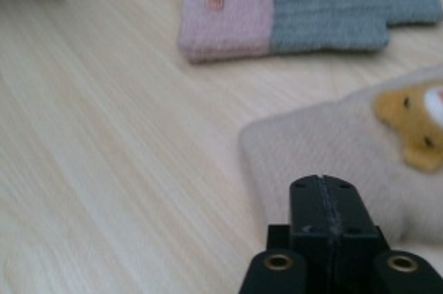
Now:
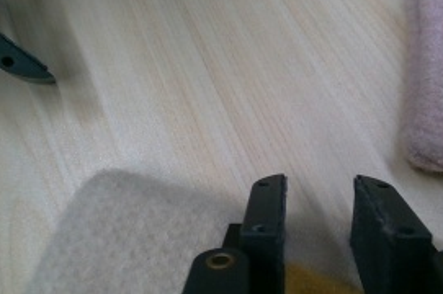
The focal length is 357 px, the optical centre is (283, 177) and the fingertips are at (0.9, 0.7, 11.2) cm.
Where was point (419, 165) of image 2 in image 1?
[188, 57]
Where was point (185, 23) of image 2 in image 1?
[54, 27]
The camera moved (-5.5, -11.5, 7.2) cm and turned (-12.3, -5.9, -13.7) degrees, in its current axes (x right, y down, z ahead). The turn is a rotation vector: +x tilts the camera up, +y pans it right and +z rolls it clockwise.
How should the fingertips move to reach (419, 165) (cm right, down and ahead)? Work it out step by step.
Same point in image 1: (188, 57)
Lens distortion: small
Without the rotation = (188, 57) rotated by (12.3, 5.9, 13.7) degrees = (261, -50)
Disparity in y = -50 - 165 = -215 px
Pixels from centre = -50 - 177 = -227 px
Depth = (focal length * move down - pixels from centre * move ahead) / disparity = (357 * (-11.5) - (-227) * 7.2) / (-215) = (-4105.5 - (-1634.4)) / (-215) = -2471.1 / (-215) = 11.5 cm
Right of the camera = (x - centre x) * depth / focal length = (419 - 283) * 11.5 / 357 = 4.4 cm
Down from the camera = (y - centre y) * depth / focal length = (165 - 177) * 11.5 / 357 = -0.4 cm
Offset = (right, down, depth) - fingertips = (4.4, -0.4, 11.5) - (0.9, 0.7, 11.2) = (3.5, -1.1, 0.3) cm
Between the fingers? maybe
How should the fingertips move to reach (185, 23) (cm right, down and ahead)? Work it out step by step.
Same point in image 1: (54, 27)
Lens distortion: small
Without the rotation = (54, 27) rotated by (12.3, 5.9, 13.7) degrees = (129, -114)
Disparity in y = -114 - 23 = -137 px
Pixels from centre = -114 - 177 = -291 px
Depth = (focal length * move down - pixels from centre * move ahead) / disparity = (357 * (-11.5) - (-291) * 7.2) / (-137) = (-4105.5 - (-2095.2)) / (-137) = -2010.3 / (-137) = 14.7 cm
Right of the camera = (x - centre x) * depth / focal length = (185 - 283) * 14.7 / 357 = -4.0 cm
Down from the camera = (y - centre y) * depth / focal length = (23 - 177) * 14.7 / 357 = -6.3 cm
Offset = (right, down, depth) - fingertips = (-4.0, -6.3, 14.7) - (0.9, 0.7, 11.2) = (-4.9, -7.0, 3.5) cm
Between the fingers? no
